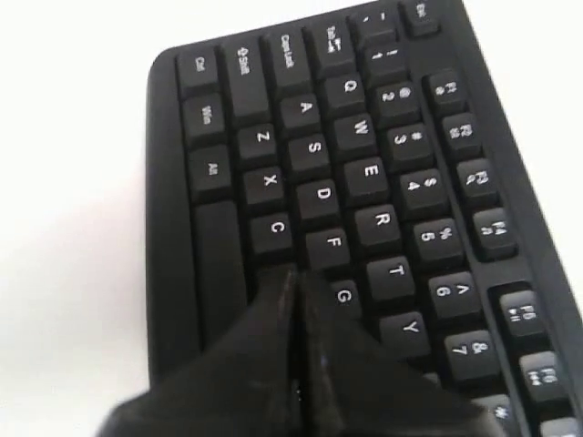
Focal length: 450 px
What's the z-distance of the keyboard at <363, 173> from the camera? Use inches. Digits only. 6.5
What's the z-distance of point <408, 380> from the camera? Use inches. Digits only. 2.6
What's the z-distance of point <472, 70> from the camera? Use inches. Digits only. 7.0
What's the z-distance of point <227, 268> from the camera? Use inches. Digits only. 6.3
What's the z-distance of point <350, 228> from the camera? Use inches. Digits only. 6.3
